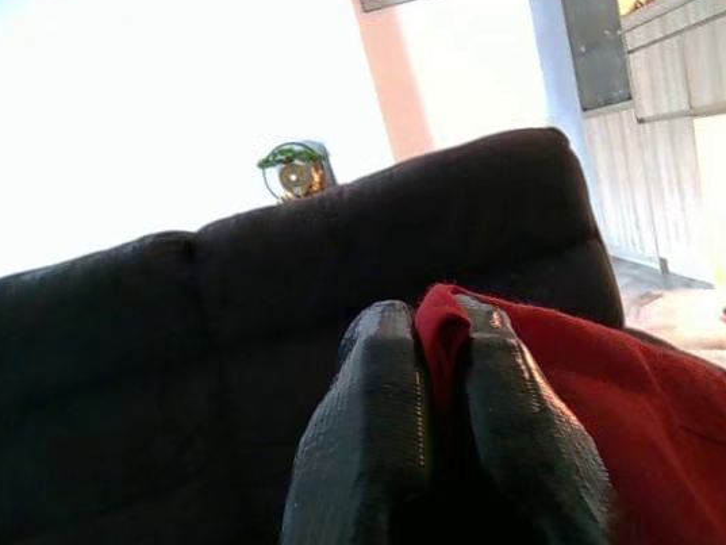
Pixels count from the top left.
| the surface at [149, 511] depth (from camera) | 0.795m. |
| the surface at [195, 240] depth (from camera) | 0.862m. |
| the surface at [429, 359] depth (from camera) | 0.074m. |
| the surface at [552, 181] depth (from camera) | 0.857m. |
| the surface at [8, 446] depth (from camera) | 0.814m. |
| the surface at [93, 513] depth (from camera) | 0.796m. |
